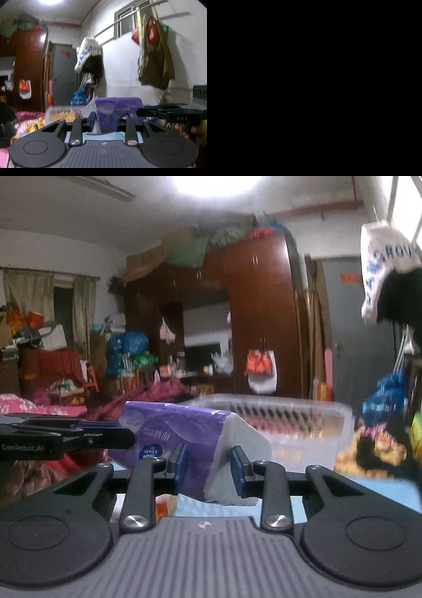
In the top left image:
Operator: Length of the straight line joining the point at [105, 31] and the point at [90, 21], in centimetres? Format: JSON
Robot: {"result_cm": 108.6}
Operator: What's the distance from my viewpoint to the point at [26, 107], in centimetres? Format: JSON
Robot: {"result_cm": 178.7}
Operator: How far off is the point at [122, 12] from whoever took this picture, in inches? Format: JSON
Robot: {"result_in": 45.4}
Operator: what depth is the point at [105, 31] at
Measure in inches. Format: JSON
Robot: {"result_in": 56.9}
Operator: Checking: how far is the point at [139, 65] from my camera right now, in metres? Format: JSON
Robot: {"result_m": 0.648}
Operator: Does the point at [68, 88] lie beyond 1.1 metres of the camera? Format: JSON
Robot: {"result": true}
